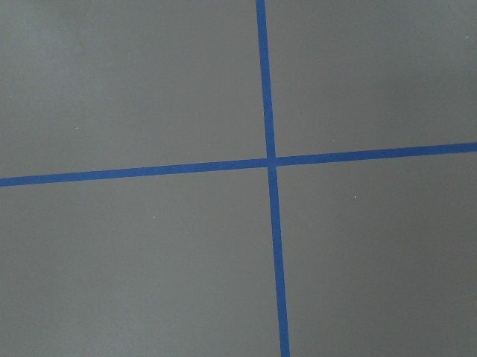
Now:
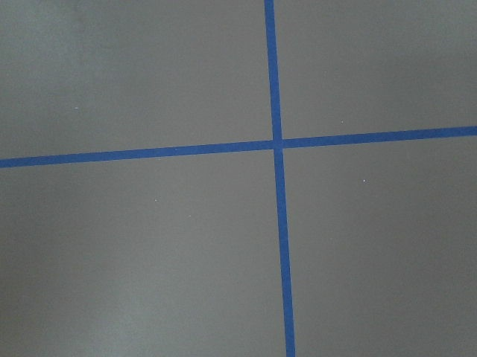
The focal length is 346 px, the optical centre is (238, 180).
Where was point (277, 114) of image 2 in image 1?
[271, 133]
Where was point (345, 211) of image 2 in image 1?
[337, 227]
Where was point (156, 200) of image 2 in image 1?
[154, 217]
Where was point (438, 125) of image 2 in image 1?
[426, 143]
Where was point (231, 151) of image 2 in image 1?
[226, 169]
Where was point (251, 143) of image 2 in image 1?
[246, 161]
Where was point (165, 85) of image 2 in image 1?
[162, 106]
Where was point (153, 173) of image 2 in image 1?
[151, 191]
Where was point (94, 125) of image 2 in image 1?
[94, 144]
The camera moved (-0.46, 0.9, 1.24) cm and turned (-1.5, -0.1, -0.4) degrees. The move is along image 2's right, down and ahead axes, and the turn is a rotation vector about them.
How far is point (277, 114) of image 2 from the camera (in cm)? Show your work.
Match in image 1: (271, 133)
Lens distortion: small
With the camera's turn undone = (271, 133) rotated by (1.5, 0.1, 0.4) degrees = (272, 124)
Disparity in y = 124 - 114 = 10 px
Pixels from centre = 124 - 180 = -56 px
Depth = (focal length × move down - pixels from centre × move ahead) / disparity = (346 × 0.9 - (-56) × 1.24) / 10 = (311.4 - (-69.44)) / 10 = 380.84 / 10 = 38.1 cm
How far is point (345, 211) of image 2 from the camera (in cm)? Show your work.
Match in image 1: (337, 227)
Lens distortion: small
With the camera's turn undone = (337, 227) rotated by (1.5, 0.1, 0.4) degrees = (337, 219)
Disparity in x = 337 - 345 = -8 px, too small to triangulate
Depth ≈ 37.6 cm
